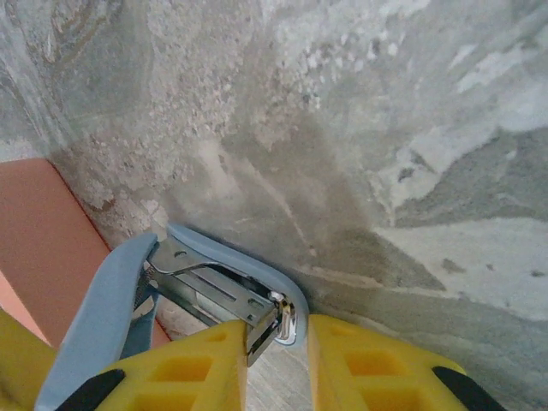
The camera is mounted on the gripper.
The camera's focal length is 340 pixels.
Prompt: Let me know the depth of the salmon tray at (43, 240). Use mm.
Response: 159 mm.

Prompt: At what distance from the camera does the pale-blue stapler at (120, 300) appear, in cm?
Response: 9 cm.

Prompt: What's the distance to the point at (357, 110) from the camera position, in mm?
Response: 63 mm.

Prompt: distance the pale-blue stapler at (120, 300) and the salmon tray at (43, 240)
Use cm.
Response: 10 cm.

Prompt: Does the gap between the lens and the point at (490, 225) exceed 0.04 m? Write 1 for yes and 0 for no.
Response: 1

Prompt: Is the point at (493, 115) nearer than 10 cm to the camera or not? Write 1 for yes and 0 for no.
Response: 1

